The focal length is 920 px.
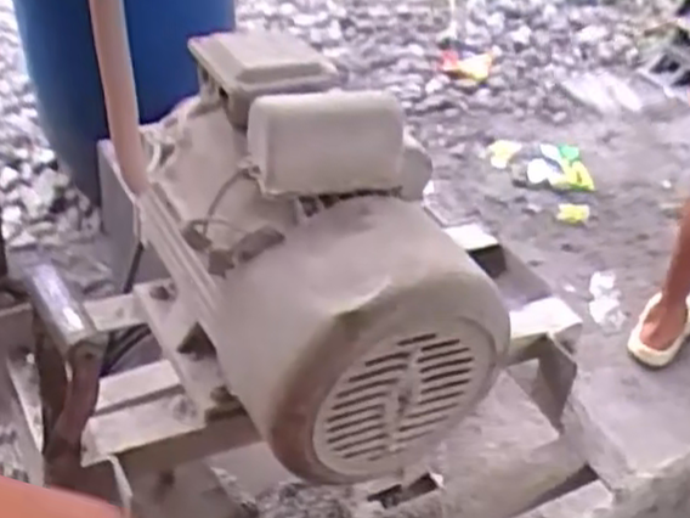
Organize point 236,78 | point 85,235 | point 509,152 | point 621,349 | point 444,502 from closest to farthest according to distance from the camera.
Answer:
1. point 236,78
2. point 444,502
3. point 621,349
4. point 85,235
5. point 509,152

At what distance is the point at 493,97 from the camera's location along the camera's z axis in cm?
284.3

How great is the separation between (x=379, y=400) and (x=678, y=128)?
6.919ft

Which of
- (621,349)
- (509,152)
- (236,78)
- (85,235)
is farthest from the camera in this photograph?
(509,152)

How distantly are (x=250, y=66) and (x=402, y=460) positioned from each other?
42.7 cm

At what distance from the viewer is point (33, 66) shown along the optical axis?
7.152ft

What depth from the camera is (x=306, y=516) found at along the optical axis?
1.199 metres

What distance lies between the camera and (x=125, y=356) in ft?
4.407

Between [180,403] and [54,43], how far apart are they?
4.251ft

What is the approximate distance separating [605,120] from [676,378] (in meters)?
0.895

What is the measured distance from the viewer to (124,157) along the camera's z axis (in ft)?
2.384

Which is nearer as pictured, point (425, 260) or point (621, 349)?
point (425, 260)

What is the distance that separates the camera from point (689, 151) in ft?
8.783

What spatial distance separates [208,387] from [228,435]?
5.8 centimetres

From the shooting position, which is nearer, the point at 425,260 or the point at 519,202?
the point at 425,260

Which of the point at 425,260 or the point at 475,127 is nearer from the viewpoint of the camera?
the point at 425,260

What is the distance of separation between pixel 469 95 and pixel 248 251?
2.121 metres

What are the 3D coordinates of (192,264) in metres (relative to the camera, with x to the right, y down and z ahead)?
(-0.148, 0.005, 0.894)

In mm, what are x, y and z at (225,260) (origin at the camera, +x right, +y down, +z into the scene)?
(-112, 2, 861)

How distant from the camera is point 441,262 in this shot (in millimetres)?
794

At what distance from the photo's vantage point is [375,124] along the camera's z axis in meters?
0.837

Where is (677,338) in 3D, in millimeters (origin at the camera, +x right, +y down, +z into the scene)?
(721, 173, 2017)

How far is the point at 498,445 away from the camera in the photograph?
6.251 feet
